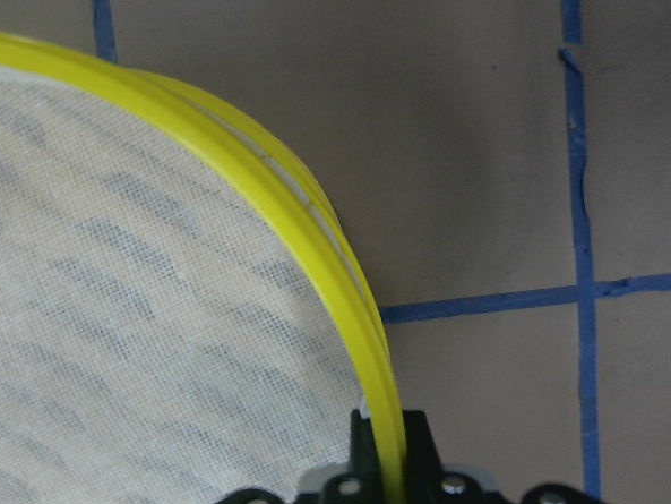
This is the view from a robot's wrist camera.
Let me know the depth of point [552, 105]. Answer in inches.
11.2
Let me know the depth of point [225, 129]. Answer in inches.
4.7
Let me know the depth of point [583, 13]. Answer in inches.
11.0
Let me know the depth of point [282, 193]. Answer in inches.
4.7
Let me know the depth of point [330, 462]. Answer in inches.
6.3
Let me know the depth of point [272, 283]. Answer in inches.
6.0
